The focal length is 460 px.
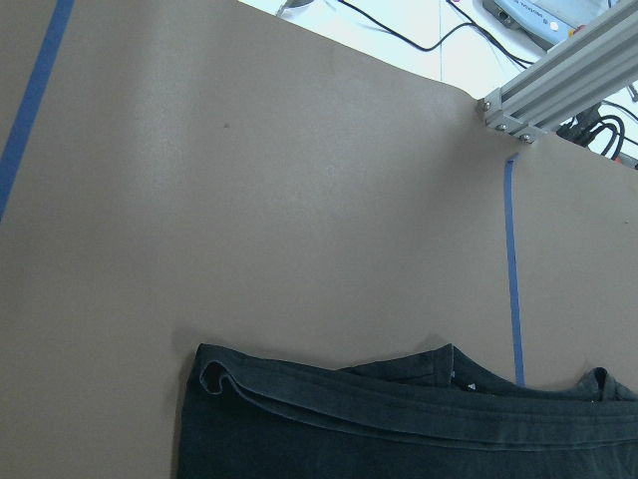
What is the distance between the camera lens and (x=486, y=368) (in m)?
0.382

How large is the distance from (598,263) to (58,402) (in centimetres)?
49.5

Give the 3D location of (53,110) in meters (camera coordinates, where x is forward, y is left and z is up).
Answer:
(0.290, 0.167, 0.083)

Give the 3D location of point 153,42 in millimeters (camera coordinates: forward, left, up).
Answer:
(331, 119, 143)

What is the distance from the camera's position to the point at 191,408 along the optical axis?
0.275m

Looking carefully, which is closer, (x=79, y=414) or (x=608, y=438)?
(x=79, y=414)

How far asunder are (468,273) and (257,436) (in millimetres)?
223

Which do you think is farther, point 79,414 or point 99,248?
point 99,248

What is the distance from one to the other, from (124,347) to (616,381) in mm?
437

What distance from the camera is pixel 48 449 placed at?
241 millimetres

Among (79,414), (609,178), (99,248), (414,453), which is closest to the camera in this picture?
(79,414)

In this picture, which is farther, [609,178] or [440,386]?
[609,178]

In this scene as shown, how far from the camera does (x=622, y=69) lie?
37.2 cm

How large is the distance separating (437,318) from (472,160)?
0.163 meters

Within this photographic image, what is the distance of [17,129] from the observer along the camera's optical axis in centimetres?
27.8

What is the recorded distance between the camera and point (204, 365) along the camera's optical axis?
0.275m

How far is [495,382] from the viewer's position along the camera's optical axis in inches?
14.87

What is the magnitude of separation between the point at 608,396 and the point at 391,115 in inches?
12.87

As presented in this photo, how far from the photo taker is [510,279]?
42.1 centimetres

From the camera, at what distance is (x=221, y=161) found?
1.083ft

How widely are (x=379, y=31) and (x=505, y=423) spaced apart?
0.478m

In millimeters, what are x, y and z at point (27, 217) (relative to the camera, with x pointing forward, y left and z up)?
(267, 169, 15)

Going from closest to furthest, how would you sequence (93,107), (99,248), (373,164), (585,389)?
(99,248) → (93,107) → (373,164) → (585,389)
